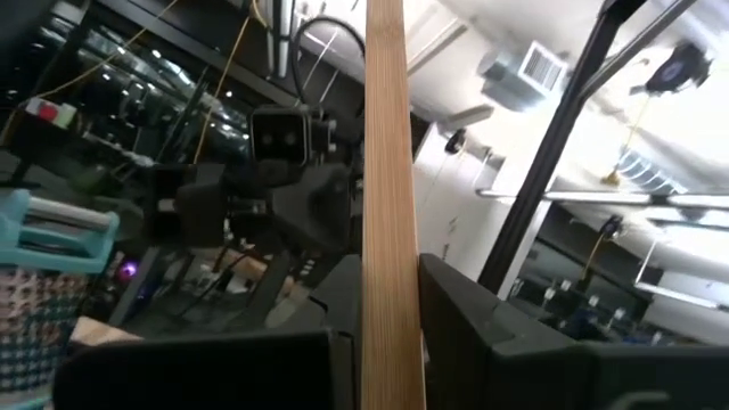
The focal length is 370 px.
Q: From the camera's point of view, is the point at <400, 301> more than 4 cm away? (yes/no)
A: Yes.
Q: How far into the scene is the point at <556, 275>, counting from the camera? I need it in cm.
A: 507
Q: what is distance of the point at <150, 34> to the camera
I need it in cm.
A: 422
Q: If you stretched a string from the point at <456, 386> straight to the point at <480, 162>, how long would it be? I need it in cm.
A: 515
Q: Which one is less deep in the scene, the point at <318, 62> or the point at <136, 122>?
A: point at <136, 122>
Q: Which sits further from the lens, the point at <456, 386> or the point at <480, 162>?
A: point at <480, 162>
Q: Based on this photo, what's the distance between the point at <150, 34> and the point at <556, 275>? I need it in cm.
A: 596
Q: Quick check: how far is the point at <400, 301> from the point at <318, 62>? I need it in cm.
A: 512
